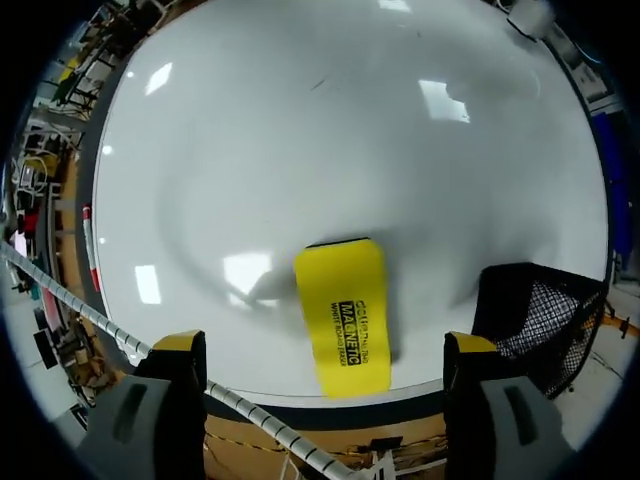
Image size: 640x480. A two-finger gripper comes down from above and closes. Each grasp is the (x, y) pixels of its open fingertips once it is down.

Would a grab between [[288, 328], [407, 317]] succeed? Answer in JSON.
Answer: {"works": true}

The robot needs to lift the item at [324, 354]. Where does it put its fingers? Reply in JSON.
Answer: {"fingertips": [[297, 328], [398, 314]]}

